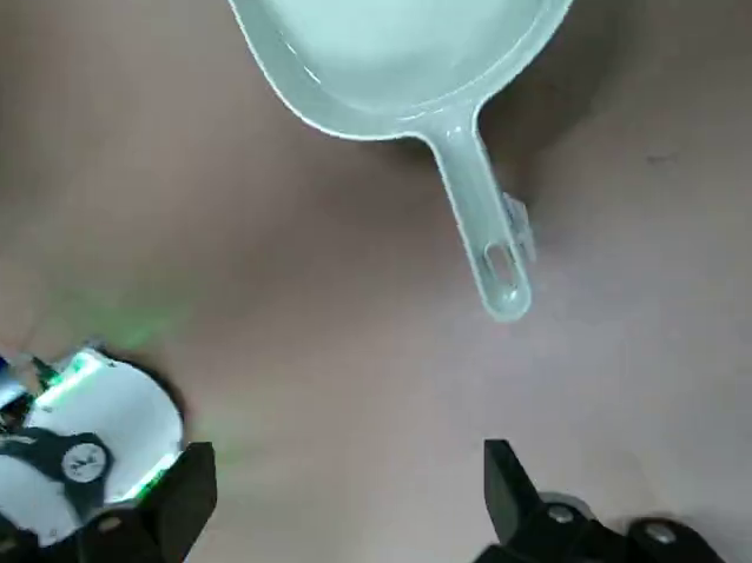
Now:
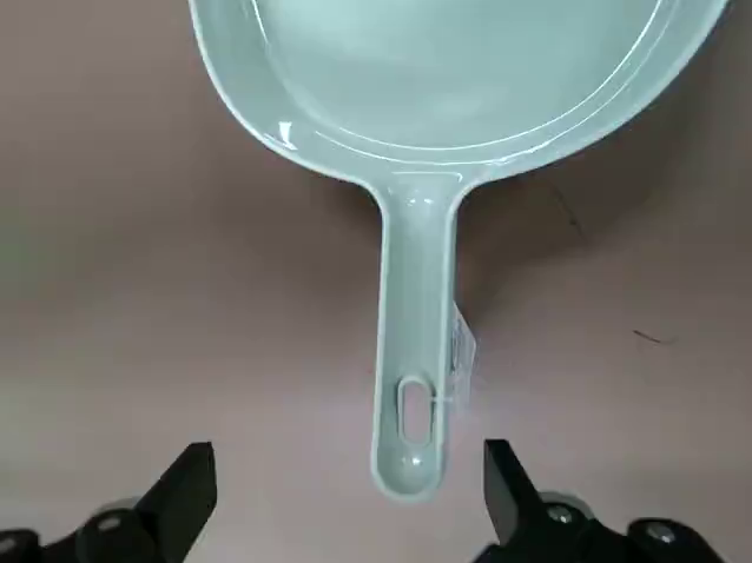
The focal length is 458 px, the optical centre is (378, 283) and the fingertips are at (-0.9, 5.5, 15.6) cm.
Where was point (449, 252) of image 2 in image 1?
[484, 157]
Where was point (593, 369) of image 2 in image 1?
[626, 200]
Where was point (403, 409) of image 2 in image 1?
[492, 265]
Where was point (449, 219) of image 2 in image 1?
[474, 135]
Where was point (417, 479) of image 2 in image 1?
[516, 303]
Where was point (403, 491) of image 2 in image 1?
[510, 313]
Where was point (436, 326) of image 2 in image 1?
[493, 205]
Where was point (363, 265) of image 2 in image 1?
[429, 196]
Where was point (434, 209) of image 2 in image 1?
[463, 132]
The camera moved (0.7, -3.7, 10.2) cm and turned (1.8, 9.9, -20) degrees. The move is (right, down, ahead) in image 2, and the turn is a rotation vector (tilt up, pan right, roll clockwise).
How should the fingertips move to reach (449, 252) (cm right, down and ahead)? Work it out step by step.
Match in image 1: (484, 157)
Lens distortion: small
Without the rotation = (484, 157) rotated by (-1.8, -9.9, 20) degrees = (437, 204)
Disparity in y = 204 - 252 = -48 px
Pixels from centre = 204 - 283 = -79 px
Depth = (focal length * move down - pixels from centre * move ahead) / disparity = (458 * (-3.7) - (-79) * 10.2) / (-48) = (-1694.6 - (-805.8)) / (-48) = -888.8 / (-48) = 18.5 cm
Right of the camera = (x - centre x) * depth / focal length = (449 - 378) * 18.5 / 458 = 2.9 cm
Down from the camera = (y - centre y) * depth / focal length = (252 - 283) * 18.5 / 458 = -1.3 cm
Offset = (right, down, depth) - fingertips = (2.9, -1.3, 18.5) - (-0.9, 5.5, 15.6) = (3.8, -6.8, 2.9) cm
Would closing now pinch that exact spot? no
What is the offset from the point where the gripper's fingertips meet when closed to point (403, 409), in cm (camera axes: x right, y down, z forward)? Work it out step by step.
Match in image 1: (492, 265)
Lens distortion: small
Without the rotation = (492, 265) rotated by (-1.8, -9.9, 20) degrees = (409, 305)
Disparity in y = 305 - 409 = -104 px
Pixels from centre = 305 - 283 = 22 px
Depth = (focal length * move down - pixels from centre * move ahead) / disparity = (458 * (-3.7) - 22 * 10.2) / (-104) = (-1694.6 - 224.4) / (-104) = -1919 / (-104) = 18.5 cm
Right of the camera = (x - centre x) * depth / focal length = (403 - 378) * 18.5 / 458 = 1.0 cm
Down from the camera = (y - centre y) * depth / focal length = (409 - 283) * 18.5 / 458 = 5.1 cm
Offset = (right, down, depth) - fingertips = (1.0, 5.1, 18.5) - (-0.9, 5.5, 15.6) = (1.9, -0.4, 2.9) cm
Would closing now pinch that exact spot? no
